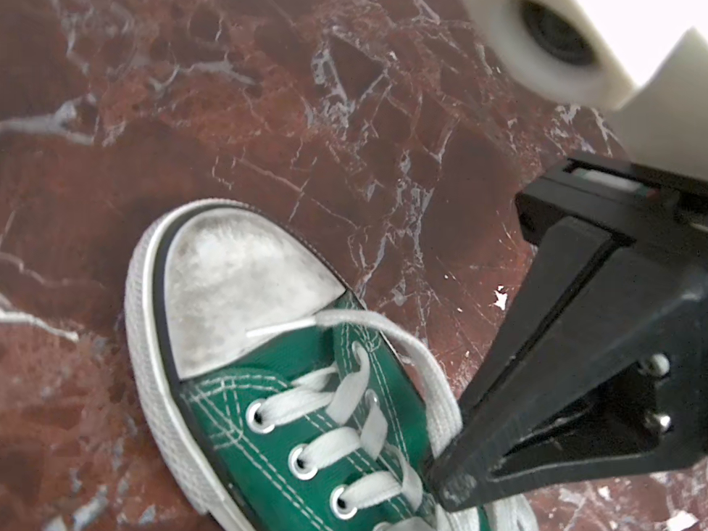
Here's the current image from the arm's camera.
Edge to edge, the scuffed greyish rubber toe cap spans 0.05 metres.
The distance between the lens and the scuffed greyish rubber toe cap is 0.16 metres.
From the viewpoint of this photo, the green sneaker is 0.15 metres away.
